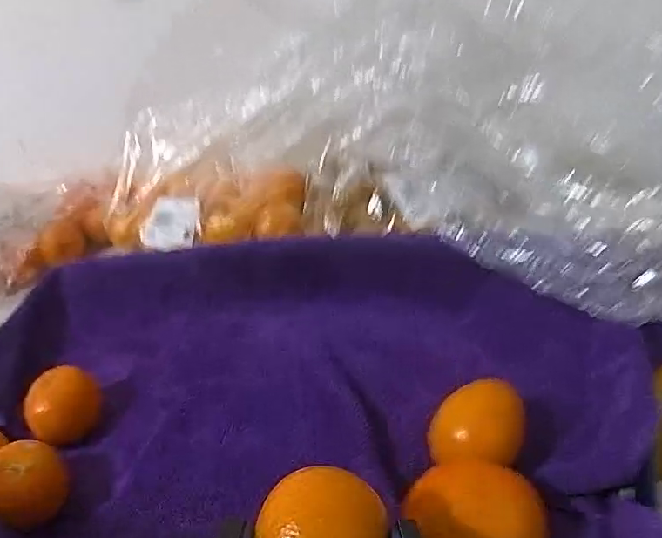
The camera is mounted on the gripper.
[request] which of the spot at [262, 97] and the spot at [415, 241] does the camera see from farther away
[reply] The spot at [262, 97].
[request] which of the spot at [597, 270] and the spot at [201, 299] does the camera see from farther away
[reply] The spot at [201, 299].
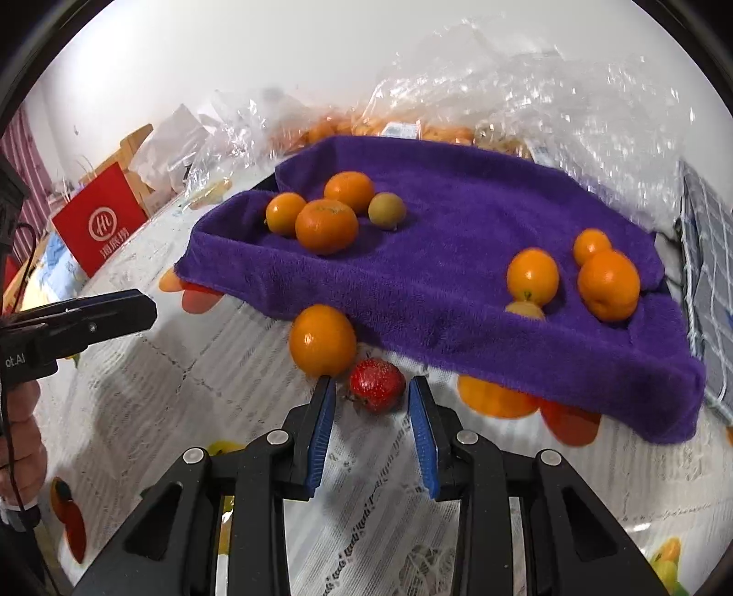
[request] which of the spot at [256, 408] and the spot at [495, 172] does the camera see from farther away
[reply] The spot at [495, 172].
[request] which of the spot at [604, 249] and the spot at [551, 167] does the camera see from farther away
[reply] The spot at [551, 167].
